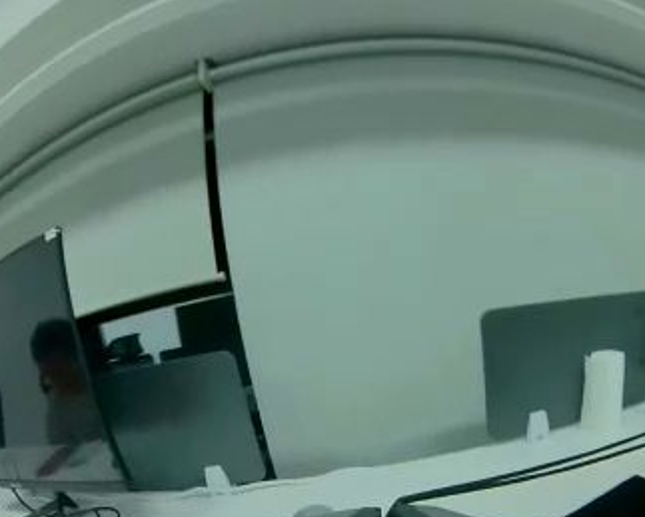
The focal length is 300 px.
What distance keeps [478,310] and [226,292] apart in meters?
0.630

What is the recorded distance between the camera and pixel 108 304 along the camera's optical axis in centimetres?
81.9

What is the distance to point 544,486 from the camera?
0.858ft

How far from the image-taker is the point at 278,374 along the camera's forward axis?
720 millimetres

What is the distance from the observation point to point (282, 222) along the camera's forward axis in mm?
772

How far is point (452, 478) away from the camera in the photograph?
0.347m

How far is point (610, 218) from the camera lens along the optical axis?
66.6 cm

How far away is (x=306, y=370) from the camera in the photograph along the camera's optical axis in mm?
712

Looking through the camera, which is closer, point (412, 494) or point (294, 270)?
point (412, 494)

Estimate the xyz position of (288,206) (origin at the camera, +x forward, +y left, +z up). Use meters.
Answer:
(0.775, 0.083, 0.127)

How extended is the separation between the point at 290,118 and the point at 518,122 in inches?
23.57

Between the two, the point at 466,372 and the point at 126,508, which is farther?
the point at 466,372

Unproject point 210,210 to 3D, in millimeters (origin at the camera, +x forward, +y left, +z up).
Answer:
(810, 285, 129)

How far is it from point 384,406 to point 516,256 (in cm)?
51.6

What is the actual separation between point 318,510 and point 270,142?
0.810 m

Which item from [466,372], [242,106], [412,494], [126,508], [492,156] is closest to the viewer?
[412,494]

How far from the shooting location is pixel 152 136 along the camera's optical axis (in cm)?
86.8
